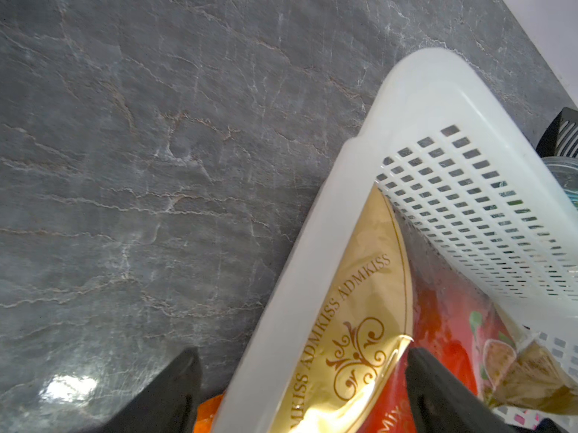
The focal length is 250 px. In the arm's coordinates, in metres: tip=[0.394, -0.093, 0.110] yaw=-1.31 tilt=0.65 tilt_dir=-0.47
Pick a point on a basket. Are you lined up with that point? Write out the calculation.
Basket: pixel (327, 237)
Where the gripper would land, going straight down: (240, 294)
Offset right in the picture ≈ 0.003 m
Offset up in the picture ≈ 0.044 m
Picture right, in the arm's axes = (cos(yaw), sin(yaw)) = (cos(-1.31), sin(-1.31)) = (0.258, -0.966)
Picture up, in the arm's axes = (-sin(yaw), cos(yaw)) = (0.966, 0.258)
Move = offset right · picture right + offset up · picture up = 0.003 · (0.258, -0.966) + 0.044 · (0.966, 0.258) = (0.043, 0.008) m
Target = tip + move = (0.394, -0.093) + (0.043, 0.008) = (0.437, -0.085) m
Length of the move = √(0.043² + 0.008²) = 0.044 m
Lined up (within 0.02 m)? 0.044 ≥ 0.02, so no
